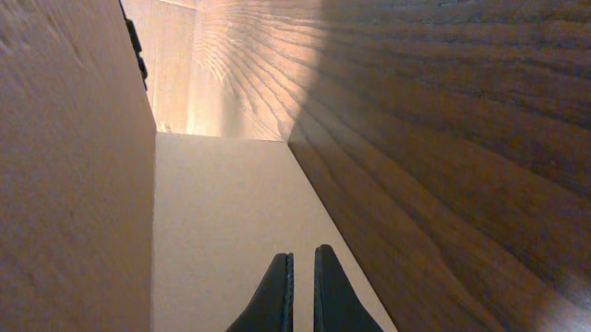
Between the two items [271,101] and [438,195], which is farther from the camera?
[271,101]

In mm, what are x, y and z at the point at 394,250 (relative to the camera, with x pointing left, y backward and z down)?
(-45, -133, 38)

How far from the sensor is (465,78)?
0.338ft

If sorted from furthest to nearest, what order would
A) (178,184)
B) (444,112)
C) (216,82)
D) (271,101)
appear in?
(216,82) → (271,101) → (178,184) → (444,112)

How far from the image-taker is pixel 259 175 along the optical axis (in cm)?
21.1

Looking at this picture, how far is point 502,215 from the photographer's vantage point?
9.2 centimetres

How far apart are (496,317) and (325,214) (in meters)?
0.105

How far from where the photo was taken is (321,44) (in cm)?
19.3

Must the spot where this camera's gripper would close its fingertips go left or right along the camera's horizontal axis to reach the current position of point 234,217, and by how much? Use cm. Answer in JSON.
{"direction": "left", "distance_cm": 3.4}

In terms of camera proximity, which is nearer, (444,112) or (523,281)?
(523,281)

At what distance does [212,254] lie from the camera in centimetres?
15.0

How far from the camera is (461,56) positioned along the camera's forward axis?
0.105 meters

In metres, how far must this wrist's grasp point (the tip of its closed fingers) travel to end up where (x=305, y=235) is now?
0.078

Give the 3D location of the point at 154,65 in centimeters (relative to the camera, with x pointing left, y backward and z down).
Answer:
(40.7, -87.9, -29.5)

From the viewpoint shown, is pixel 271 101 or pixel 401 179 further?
pixel 271 101

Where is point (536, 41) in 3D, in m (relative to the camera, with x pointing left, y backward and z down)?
(-0.069, -0.084, -0.035)

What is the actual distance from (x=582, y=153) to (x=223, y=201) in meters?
0.159

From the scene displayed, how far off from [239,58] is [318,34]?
0.688 feet

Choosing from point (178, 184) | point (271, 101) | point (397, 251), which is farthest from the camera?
point (271, 101)

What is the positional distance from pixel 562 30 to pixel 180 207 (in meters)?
0.174

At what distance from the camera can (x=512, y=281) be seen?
0.292 ft

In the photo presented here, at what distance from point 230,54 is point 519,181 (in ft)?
1.357

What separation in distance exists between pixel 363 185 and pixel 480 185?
6.1 centimetres

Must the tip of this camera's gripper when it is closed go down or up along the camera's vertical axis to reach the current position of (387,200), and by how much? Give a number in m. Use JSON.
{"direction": "up", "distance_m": 0.018}

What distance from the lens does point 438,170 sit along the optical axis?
113 mm

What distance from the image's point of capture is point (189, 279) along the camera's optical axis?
0.135m

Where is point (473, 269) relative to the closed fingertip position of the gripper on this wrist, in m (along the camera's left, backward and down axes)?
(-0.061, -0.006, 0.001)
